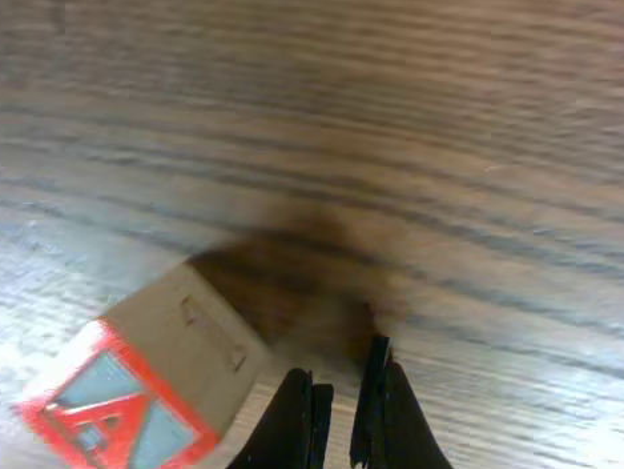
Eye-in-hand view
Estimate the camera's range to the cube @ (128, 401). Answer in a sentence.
In this image, the depth of the cube @ (128, 401) is roughly 3 inches.
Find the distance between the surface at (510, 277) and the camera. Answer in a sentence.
The surface at (510, 277) appears at a camera distance of 3 inches.
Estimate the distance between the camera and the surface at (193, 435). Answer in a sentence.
Measured from the camera, the surface at (193, 435) is 3 inches away.
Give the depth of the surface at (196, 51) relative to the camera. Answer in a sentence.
The surface at (196, 51) appears at a camera distance of 3 inches.
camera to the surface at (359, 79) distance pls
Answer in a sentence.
Seen from the camera, the surface at (359, 79) lies at a depth of 3 inches.
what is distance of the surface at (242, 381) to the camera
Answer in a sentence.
From the look of it, the surface at (242, 381) is 4 inches from the camera.
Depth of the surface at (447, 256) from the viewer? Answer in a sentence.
In this image, the depth of the surface at (447, 256) is roughly 3 inches.
